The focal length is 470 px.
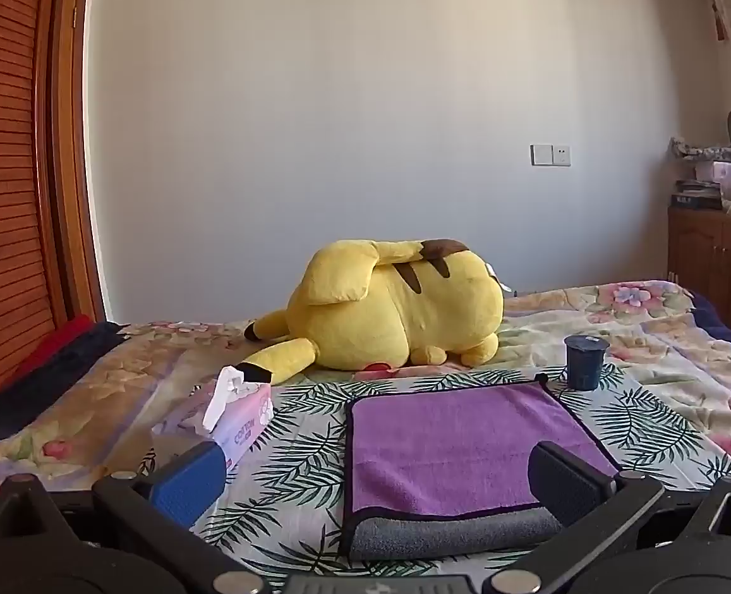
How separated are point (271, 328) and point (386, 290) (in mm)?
276

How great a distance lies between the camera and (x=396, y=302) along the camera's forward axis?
0.804 meters

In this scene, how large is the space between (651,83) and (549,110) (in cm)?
54.4

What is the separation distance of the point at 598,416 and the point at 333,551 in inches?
14.90

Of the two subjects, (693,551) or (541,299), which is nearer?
(693,551)

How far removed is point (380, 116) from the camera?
170.1 centimetres

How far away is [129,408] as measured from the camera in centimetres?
63.6

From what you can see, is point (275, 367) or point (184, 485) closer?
point (184, 485)

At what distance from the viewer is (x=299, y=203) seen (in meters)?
1.778

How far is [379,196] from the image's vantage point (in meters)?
1.771

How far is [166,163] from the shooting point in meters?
1.736

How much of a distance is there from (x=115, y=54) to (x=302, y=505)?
202.2 centimetres

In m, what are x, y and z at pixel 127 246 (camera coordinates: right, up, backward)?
(-1.008, 0.231, -1.811)

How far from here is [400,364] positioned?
0.802 metres

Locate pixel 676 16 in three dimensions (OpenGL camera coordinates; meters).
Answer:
(1.413, 1.354, -1.538)

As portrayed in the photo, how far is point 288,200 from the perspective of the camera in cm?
177.4

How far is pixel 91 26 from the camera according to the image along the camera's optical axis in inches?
62.30

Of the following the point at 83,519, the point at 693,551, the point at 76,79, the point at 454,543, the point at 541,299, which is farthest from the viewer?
the point at 76,79

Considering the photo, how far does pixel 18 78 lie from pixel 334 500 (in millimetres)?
966

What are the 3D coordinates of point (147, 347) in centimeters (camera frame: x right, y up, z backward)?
(-44.0, -9.6, -87.5)

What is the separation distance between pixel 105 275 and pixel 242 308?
0.657m

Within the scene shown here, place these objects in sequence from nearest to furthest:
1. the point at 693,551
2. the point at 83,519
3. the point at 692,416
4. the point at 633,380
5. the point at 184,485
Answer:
1. the point at 693,551
2. the point at 83,519
3. the point at 184,485
4. the point at 692,416
5. the point at 633,380

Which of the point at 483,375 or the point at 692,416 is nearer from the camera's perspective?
the point at 692,416
